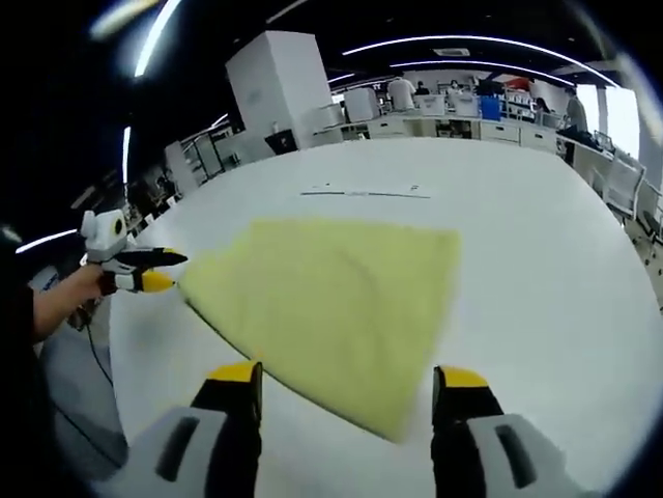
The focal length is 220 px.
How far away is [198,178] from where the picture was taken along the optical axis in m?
4.885

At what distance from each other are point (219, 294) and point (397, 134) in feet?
7.485

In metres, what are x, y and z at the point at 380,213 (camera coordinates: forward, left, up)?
(0.322, -0.057, 0.080)

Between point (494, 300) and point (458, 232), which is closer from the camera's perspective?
point (494, 300)

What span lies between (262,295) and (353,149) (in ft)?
2.422

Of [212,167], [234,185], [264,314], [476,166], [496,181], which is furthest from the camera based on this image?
[212,167]

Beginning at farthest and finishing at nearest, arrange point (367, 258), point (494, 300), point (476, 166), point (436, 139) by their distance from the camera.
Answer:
point (436, 139), point (476, 166), point (367, 258), point (494, 300)

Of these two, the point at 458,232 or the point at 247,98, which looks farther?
the point at 247,98

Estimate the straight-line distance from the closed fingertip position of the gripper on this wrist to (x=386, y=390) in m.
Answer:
0.036

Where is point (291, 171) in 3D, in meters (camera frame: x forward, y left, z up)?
(0.717, 0.186, 0.339)

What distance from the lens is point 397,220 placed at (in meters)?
0.295

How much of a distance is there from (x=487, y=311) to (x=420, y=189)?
272 millimetres

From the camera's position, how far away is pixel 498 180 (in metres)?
0.338

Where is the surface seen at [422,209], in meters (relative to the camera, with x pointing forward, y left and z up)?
(0.305, -0.118, 0.086)

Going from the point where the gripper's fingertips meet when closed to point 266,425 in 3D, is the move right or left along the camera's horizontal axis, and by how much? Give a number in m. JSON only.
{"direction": "left", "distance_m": 0.069}

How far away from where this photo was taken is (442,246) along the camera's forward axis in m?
0.228

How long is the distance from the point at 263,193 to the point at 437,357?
1.988 ft

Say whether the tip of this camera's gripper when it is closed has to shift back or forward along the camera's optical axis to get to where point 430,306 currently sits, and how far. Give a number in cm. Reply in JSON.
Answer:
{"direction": "forward", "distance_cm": 4.4}

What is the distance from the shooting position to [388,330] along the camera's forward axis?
0.545 feet

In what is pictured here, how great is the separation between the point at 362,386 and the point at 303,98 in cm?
324.7

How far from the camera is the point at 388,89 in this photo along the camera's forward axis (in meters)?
3.235

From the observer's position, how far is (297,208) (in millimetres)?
420

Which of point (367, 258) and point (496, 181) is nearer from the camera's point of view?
point (367, 258)

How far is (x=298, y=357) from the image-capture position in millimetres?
168

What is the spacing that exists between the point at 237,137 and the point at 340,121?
1.871 meters

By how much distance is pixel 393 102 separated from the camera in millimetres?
3317

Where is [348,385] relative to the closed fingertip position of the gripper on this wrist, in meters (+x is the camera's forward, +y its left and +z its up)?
(0.014, 0.008, -0.031)
